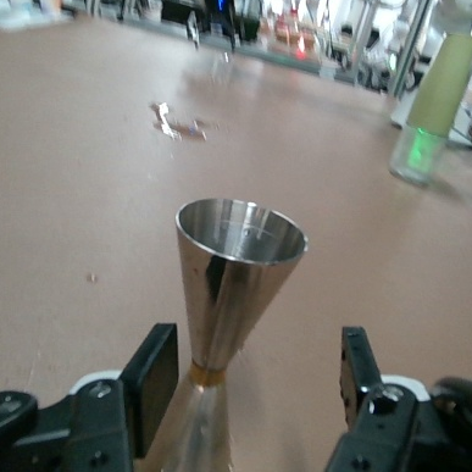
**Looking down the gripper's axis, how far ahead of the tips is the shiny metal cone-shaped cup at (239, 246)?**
0.013 m

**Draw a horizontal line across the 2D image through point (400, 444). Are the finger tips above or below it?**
above

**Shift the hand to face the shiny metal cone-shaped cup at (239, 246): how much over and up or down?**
0.007 m left, 0.038 m up

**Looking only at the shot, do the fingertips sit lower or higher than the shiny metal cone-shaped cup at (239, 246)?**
lower

